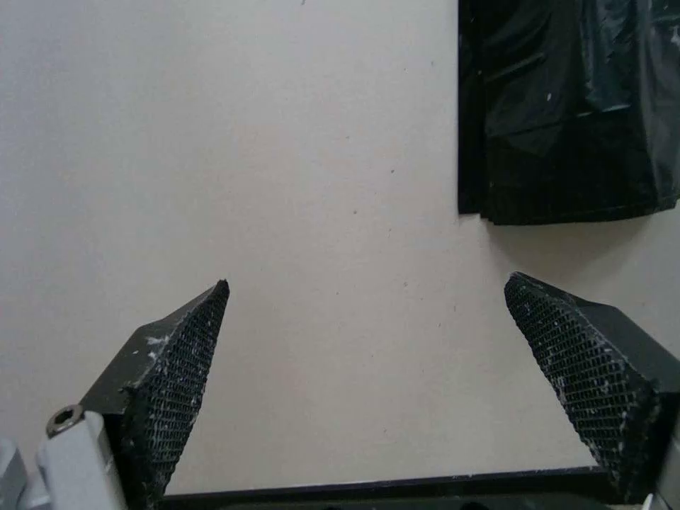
<question>Which is the more distant of the surface at [43, 302] and the surface at [477, 31]?</question>
<answer>surface at [43, 302]</answer>
<question>Which is the more distant of the surface at [127, 175] and the surface at [506, 143]?</question>
<answer>surface at [127, 175]</answer>
<question>I want to know how far the surface at [239, 84] is from the camera. Measure in centimeters.</question>
<answer>51.6</answer>
<question>What's the distance from my viewpoint to the surface at [95, 202]? Measure in centimeters.</question>
<answer>56.4</answer>
